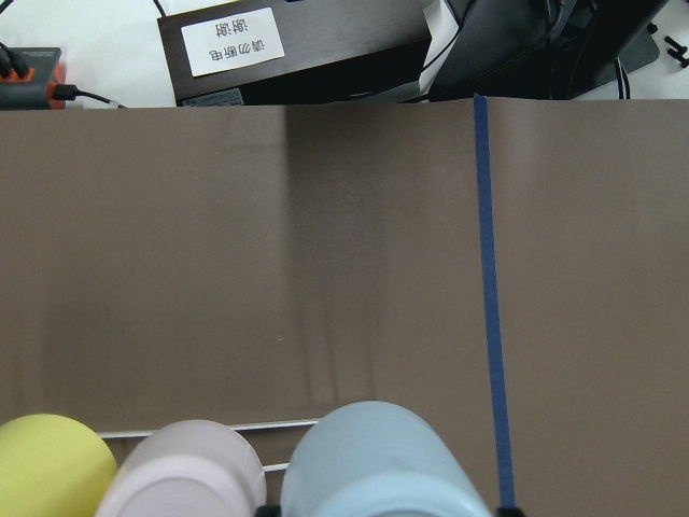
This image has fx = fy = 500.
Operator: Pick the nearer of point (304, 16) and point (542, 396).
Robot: point (542, 396)
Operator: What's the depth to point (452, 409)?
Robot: 343 millimetres
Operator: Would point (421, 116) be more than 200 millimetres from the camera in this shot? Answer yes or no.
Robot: yes
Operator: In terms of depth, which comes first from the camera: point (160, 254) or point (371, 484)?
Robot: point (371, 484)
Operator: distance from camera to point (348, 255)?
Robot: 361 millimetres
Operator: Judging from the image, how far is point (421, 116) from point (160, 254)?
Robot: 220 millimetres
